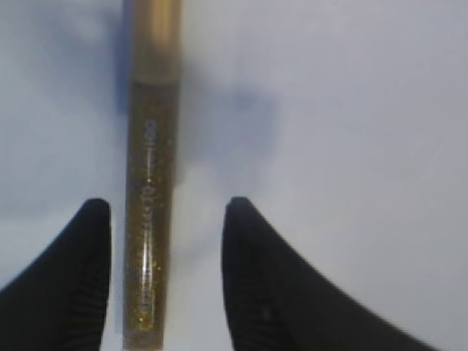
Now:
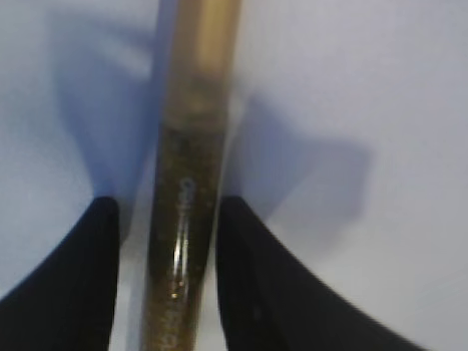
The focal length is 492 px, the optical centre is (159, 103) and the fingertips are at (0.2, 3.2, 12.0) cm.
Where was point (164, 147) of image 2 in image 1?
[132, 98]
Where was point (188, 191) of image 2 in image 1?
[151, 130]
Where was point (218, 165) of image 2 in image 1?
[175, 111]
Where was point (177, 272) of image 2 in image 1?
[148, 198]
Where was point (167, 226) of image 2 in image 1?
[137, 160]
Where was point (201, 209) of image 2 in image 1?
[163, 145]
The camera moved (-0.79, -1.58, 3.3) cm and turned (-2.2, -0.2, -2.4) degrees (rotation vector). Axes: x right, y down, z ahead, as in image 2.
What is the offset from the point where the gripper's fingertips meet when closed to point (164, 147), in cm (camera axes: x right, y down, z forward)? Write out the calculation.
In image 1: (132, 98)
Lens distortion: small
Corrected for the turn = (132, 98) rotated by (2.2, 0.2, 2.4) degrees = (134, 78)
Shift in y = 78 - 147 = -69 px
Pixels from centre = 78 - 103 = -25 px
Depth = (focal length · move down - pixels from centre · move ahead) / shift = (492 · (-1.58) - (-25) · 3.3) / (-69) = (-777.36 - (-82.5)) / (-69) = -694.86 / (-69) = 10.1 cm
Right of the camera = (x - centre x) · depth / focal length = (164 - 159) · 10.1 / 492 = 0.1 cm
Down from the camera = (y - centre y) · depth / focal length = (147 - 103) · 10.1 / 492 = 0.9 cm
Offset = (right, down, depth) - fingertips = (0.1, 0.9, 10.1) - (0.2, 3.2, 12.0) = (-0.1, -2.3, -1.9) cm
Would the fingertips close on that exact spot? no
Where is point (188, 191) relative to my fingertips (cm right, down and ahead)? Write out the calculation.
In image 1: (151, 130)
Lens distortion: small
Corrected for the turn = (151, 130) rotated by (2.2, 0.2, 2.4) degrees = (152, 111)
Shift in y = 111 - 191 = -80 px
Pixels from centre = 111 - 103 = 8 px
Depth = (focal length · move down - pixels from centre · move ahead) / shift = (492 · (-1.58) - 8 · 3.3) / (-80) = (-777.36 - 26.4) / (-80) = -803.76 / (-80) = 10.0 cm
Right of the camera = (x - centre x) · depth / focal length = (188 - 159) · 10.0 / 492 = 0.6 cm
Down from the camera = (y - centre y) · depth / focal length = (191 - 103) · 10.0 / 492 = 1.8 cm
Offset = (right, down, depth) - fingertips = (0.6, 1.8, 10.0) - (0.2, 3.2, 12.0) = (0.4, -1.4, -2.0) cm
Would the fingertips close on that exact spot? no
